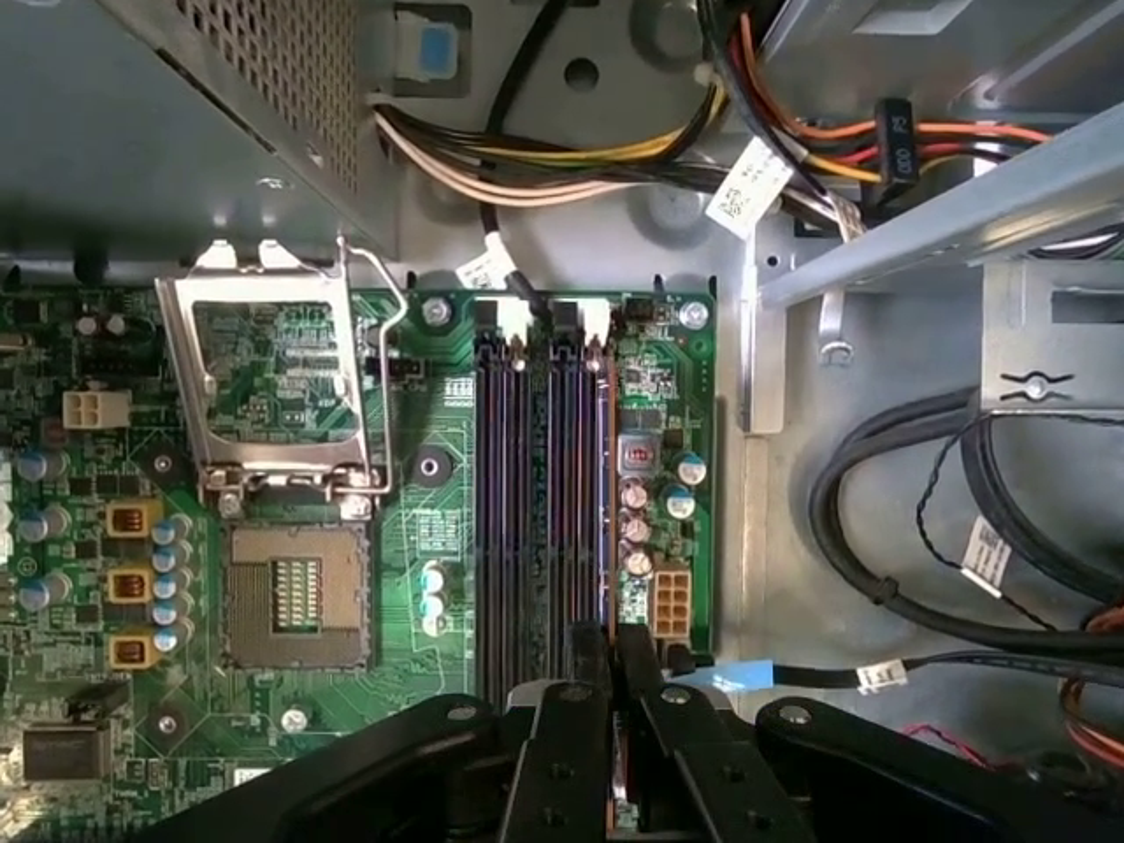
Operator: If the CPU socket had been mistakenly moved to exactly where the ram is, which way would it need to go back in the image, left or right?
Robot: left
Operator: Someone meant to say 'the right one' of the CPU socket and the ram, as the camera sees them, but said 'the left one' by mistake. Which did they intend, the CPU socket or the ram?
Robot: the ram
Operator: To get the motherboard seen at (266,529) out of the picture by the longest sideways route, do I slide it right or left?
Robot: right
